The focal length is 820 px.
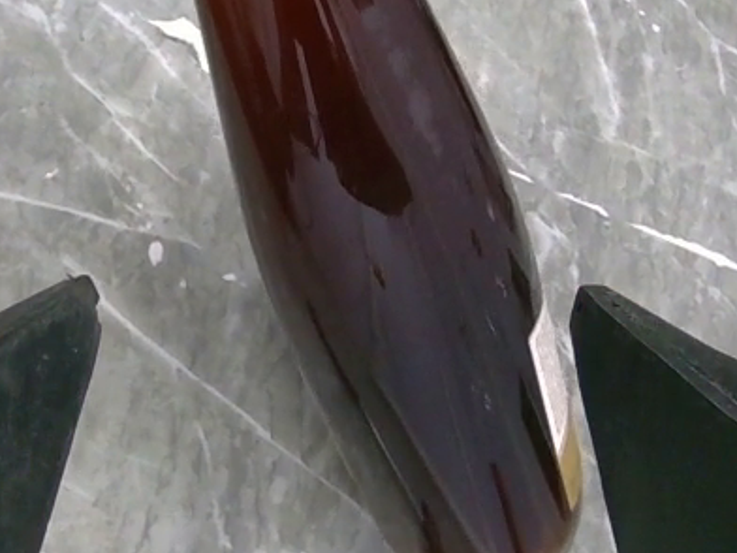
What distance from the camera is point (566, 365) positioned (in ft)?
1.17

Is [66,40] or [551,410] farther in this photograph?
[66,40]

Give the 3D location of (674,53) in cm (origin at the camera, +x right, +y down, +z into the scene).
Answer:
(15.1, -11.0, 39.5)

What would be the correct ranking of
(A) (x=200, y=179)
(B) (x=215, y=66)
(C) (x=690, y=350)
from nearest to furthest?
(C) (x=690, y=350) → (B) (x=215, y=66) → (A) (x=200, y=179)

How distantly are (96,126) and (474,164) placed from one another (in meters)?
0.17

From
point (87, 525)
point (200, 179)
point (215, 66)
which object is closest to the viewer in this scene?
point (215, 66)

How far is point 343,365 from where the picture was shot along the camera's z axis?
0.677 feet

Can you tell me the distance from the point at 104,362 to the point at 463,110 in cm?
17.2

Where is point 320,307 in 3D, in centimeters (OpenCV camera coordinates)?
(-1.2, 0.7, 19.8)

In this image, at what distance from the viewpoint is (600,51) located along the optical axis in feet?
1.25

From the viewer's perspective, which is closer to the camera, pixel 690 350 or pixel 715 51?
pixel 690 350

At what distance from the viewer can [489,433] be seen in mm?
213

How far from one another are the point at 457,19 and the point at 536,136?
0.206 ft

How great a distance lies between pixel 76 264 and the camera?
29.1 cm

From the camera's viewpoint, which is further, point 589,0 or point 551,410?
point 589,0

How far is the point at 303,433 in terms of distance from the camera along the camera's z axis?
1.033 feet

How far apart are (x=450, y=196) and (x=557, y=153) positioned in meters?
0.20

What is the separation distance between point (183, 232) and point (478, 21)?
0.533ft

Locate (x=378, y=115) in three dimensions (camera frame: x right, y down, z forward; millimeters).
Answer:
(2, -34, 172)

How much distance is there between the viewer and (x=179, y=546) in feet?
0.97

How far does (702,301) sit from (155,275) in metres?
0.25

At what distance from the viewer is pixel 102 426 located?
29.0 centimetres

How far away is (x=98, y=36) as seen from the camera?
0.986ft
